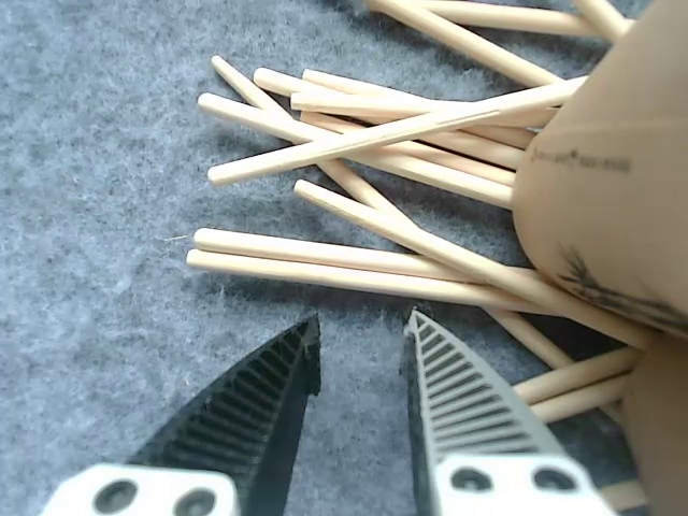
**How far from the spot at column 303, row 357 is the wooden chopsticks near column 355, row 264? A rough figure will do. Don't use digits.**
Three centimetres.

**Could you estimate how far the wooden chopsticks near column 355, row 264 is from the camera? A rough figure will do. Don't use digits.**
Twelve centimetres.

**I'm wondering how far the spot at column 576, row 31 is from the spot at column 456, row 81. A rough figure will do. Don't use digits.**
Three centimetres.

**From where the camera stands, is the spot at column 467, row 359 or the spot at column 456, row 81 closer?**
The spot at column 467, row 359.

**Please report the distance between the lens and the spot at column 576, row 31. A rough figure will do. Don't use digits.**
Thirteen centimetres.

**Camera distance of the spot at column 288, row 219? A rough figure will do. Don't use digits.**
Fourteen centimetres.

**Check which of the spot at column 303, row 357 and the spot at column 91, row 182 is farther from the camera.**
The spot at column 91, row 182.

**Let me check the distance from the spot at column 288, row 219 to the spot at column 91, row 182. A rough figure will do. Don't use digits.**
Six centimetres.

